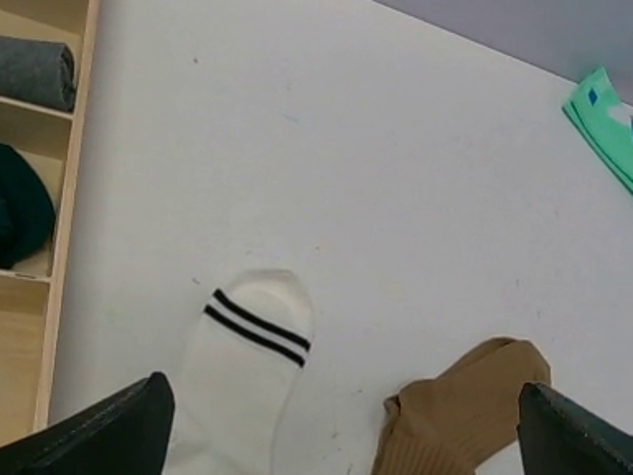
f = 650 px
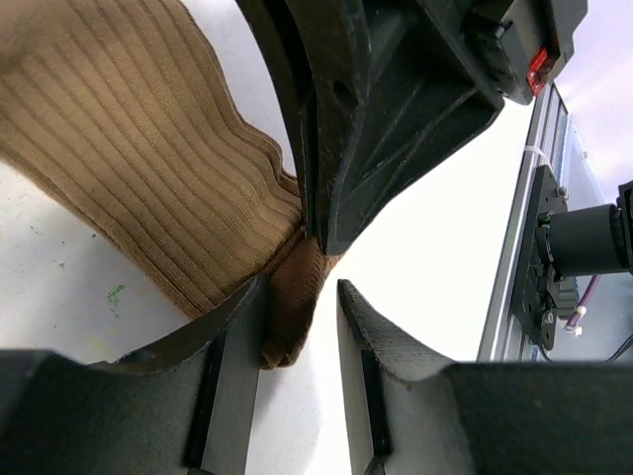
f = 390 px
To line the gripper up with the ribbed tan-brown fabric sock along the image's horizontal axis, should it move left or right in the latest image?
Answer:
left
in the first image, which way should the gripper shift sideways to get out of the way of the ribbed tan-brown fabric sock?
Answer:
left
